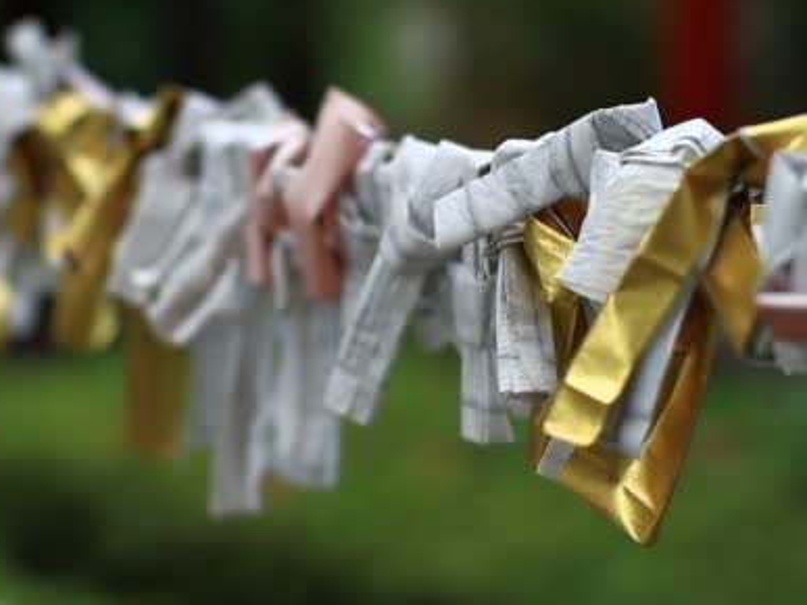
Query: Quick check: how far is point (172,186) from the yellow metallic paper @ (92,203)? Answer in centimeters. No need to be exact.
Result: 5 centimetres
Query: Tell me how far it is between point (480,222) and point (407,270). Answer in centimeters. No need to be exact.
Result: 6 centimetres
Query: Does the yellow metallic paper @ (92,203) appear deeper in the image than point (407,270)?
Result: yes
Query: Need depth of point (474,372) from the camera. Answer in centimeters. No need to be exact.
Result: 83 centimetres
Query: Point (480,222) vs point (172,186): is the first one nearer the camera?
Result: yes
